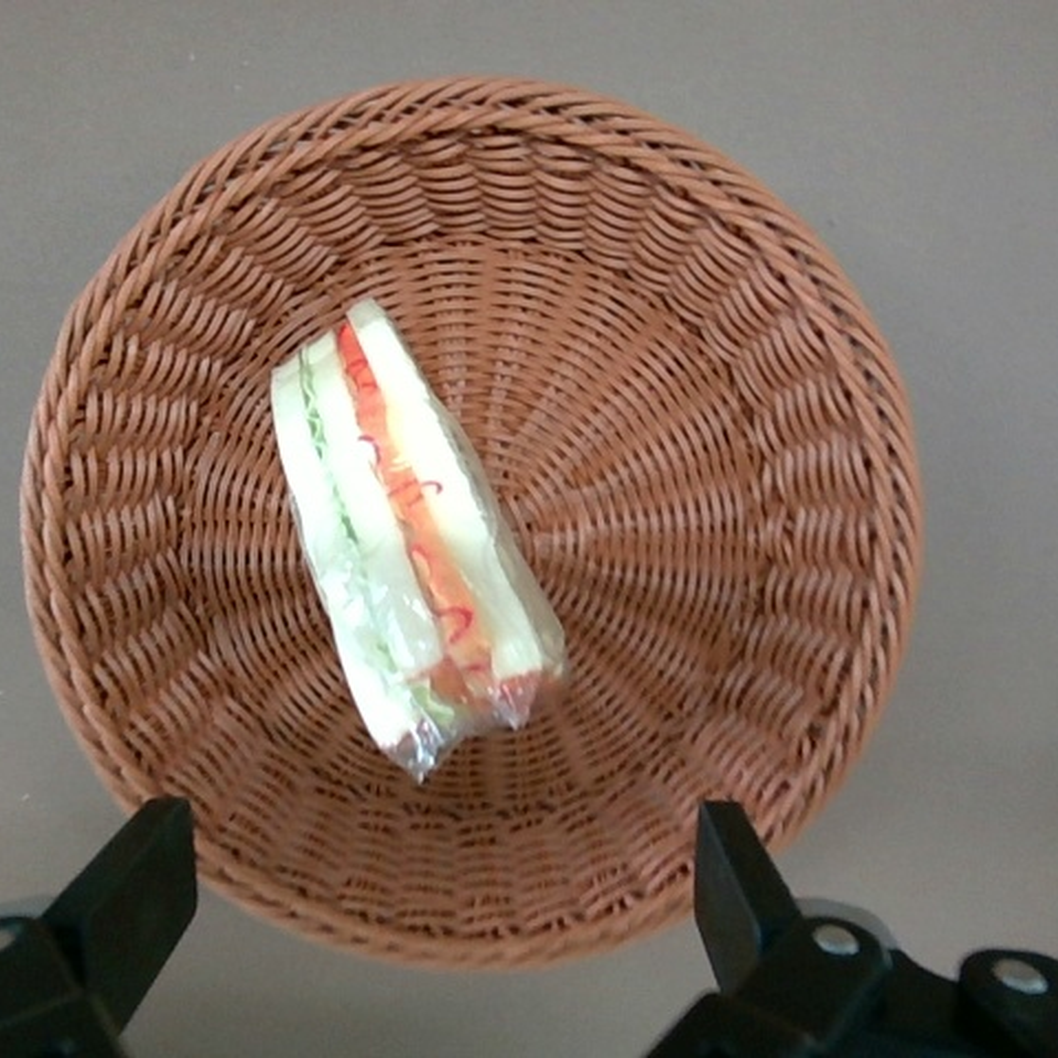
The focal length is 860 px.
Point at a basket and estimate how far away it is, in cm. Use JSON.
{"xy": [664, 369], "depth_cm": 31.0}
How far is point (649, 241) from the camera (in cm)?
28.8
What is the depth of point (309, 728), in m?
0.33
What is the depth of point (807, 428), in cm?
29.4
